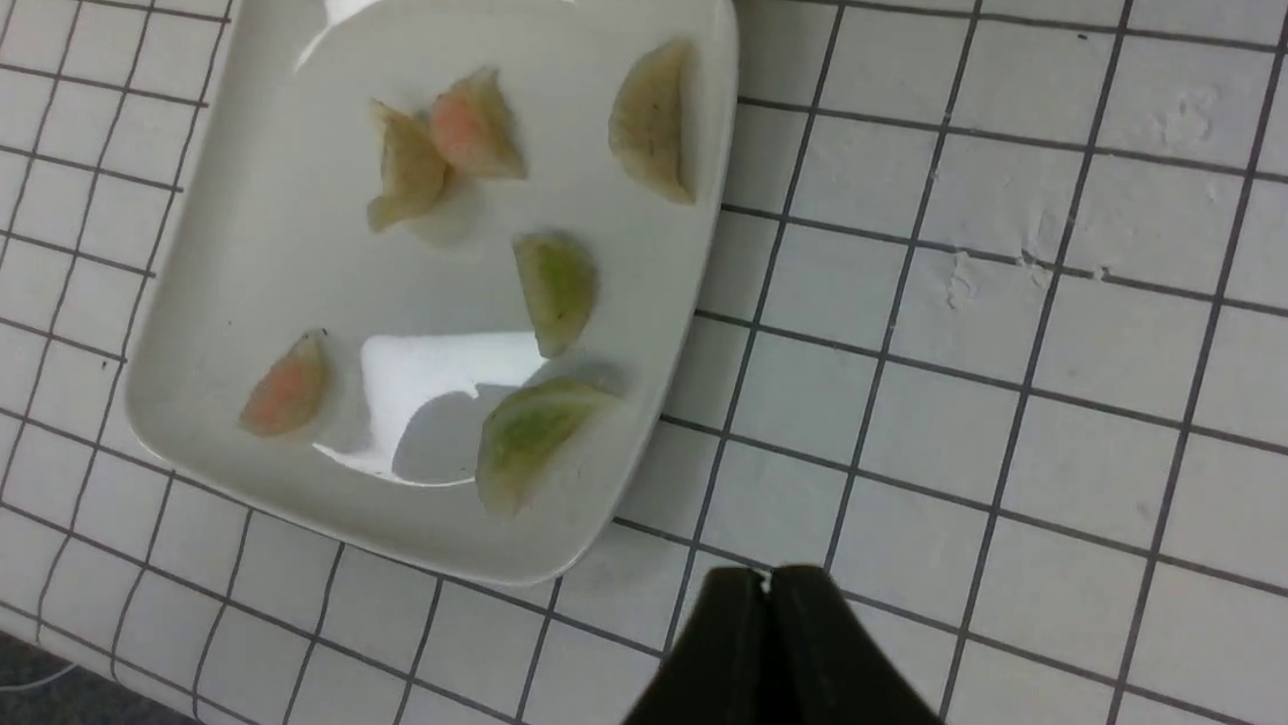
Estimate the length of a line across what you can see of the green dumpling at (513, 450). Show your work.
Actual size ≈ 5.2 cm
Edge pixels: (479, 492), (574, 380)
Size in pixels = √((574 − 479)² + (492 − 380)²) = 147 px
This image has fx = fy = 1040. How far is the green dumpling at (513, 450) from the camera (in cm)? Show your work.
Depth = focal length × actual size / size in pixels = 1040 × 5.2 / 147 = 36.8 cm
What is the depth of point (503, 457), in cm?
37.0
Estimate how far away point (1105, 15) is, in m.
0.341
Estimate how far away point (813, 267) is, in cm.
36.4
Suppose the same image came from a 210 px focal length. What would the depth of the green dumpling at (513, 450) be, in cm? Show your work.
Depth = focal length × actual size / size in pixels = 210 × 5.2 / 147 = 7.4 cm
